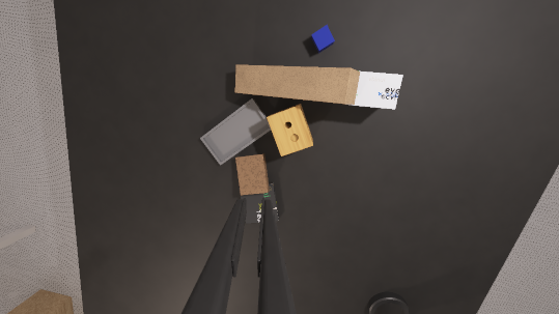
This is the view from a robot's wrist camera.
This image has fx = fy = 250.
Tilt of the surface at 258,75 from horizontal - 26 degrees
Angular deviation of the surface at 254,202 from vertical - 90 degrees
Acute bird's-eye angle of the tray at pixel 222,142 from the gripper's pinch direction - 36 degrees
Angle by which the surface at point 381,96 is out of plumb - 90 degrees
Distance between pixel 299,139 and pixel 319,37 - 17 cm
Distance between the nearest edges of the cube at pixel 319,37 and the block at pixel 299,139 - 9 cm
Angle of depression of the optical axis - 75 degrees
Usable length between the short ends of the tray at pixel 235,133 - 13 cm
